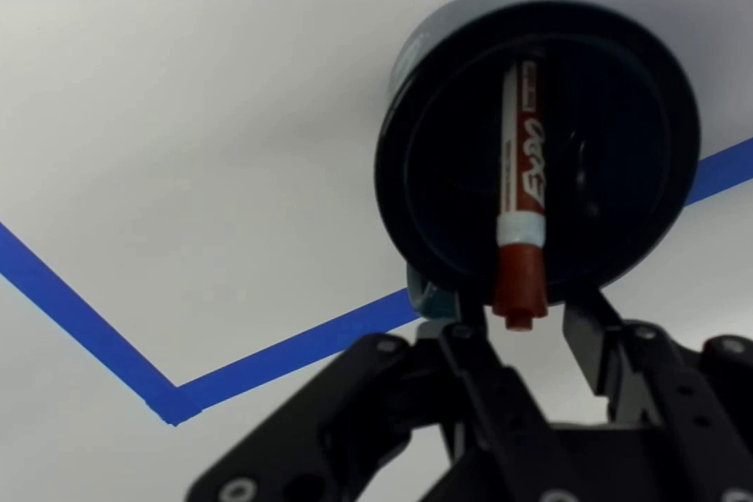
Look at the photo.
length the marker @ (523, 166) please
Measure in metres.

Approximately 0.102 metres.

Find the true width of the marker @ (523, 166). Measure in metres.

0.016 metres or so.

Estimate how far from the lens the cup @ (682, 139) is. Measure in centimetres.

The cup @ (682, 139) sits about 16.2 centimetres away.

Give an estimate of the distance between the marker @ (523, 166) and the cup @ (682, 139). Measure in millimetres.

My estimate is 52 millimetres.

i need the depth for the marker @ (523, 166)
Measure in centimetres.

Close to 18.4 centimetres.

